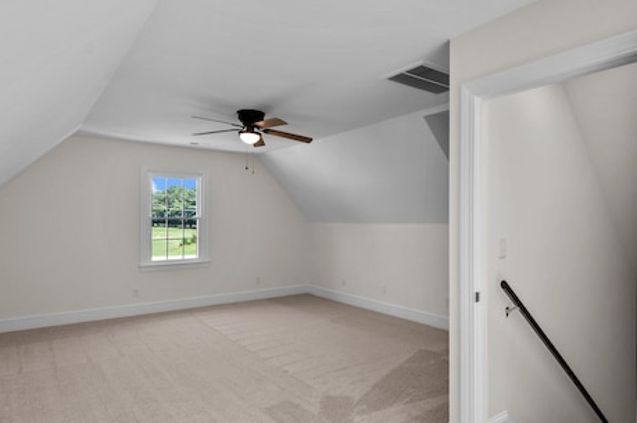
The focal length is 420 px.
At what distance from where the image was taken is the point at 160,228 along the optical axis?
21.6 ft

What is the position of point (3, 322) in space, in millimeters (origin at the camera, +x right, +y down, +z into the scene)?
(-3887, 1377, 5339)

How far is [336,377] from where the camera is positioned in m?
3.77

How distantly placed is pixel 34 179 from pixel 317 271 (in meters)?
4.53

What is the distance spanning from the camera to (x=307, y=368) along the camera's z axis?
4017 millimetres

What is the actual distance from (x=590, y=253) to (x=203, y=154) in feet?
18.1

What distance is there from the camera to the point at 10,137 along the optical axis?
283cm

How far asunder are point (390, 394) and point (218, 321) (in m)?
3.18

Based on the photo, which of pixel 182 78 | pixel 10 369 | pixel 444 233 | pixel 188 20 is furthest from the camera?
pixel 444 233

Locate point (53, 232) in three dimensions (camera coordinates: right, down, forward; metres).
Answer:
(-3.49, 0.28, 5.70)

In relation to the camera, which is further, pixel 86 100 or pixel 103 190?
pixel 103 190

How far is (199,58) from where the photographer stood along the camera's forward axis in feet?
9.79

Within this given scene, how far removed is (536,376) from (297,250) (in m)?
5.42

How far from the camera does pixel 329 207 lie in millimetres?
7132

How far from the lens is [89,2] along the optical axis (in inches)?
61.8

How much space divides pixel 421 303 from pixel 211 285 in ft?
11.1

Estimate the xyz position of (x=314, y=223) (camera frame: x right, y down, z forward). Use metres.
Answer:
(-0.07, 0.24, 7.92)

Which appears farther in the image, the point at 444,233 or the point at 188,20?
the point at 444,233

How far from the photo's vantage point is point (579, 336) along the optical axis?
3.28m

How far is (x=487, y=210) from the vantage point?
254cm

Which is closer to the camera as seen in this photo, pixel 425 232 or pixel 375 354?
pixel 375 354

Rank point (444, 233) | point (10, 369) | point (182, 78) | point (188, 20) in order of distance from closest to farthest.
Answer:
point (188, 20) → point (182, 78) → point (10, 369) → point (444, 233)

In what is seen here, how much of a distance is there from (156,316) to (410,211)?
12.9 feet
